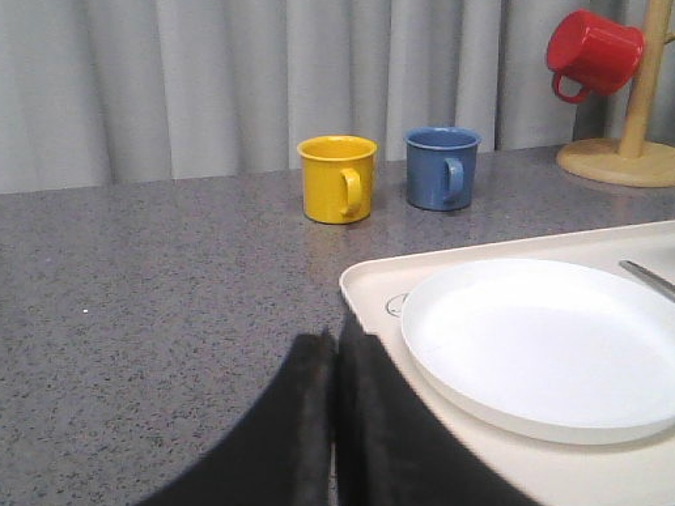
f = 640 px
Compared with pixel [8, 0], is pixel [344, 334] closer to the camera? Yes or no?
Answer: yes
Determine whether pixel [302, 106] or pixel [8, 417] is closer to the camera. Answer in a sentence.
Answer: Out of pixel [302, 106] and pixel [8, 417], closest to the camera is pixel [8, 417].
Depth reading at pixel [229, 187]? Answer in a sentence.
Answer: From the viewpoint of this photo, pixel [229, 187] is 720 millimeters away.
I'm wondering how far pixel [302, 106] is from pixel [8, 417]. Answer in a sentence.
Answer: The distance separating pixel [8, 417] and pixel [302, 106] is roughly 485 millimeters.
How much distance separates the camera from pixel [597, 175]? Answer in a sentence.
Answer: Pixel [597, 175] has a depth from the camera of 714 millimeters.
